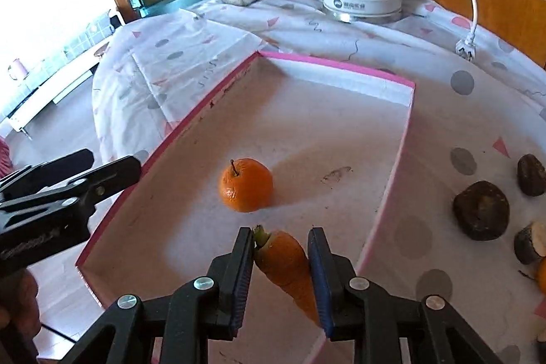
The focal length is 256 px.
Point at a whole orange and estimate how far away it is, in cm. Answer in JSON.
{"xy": [246, 185], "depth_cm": 16.8}
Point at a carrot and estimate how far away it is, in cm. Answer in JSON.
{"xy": [286, 267], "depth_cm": 10.6}
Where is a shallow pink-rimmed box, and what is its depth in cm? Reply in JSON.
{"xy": [327, 66], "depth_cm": 25.3}
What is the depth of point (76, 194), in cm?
9.8
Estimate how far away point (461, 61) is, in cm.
23.2
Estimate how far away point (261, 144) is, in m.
0.23
